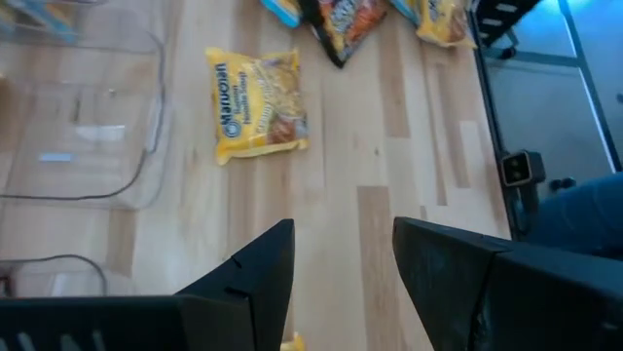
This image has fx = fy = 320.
Measured against the claw, the yellow packet at (260, 116) lies left.
From the viewpoint of this photo, the yellow packet at (260, 116) is 38.5 cm away.
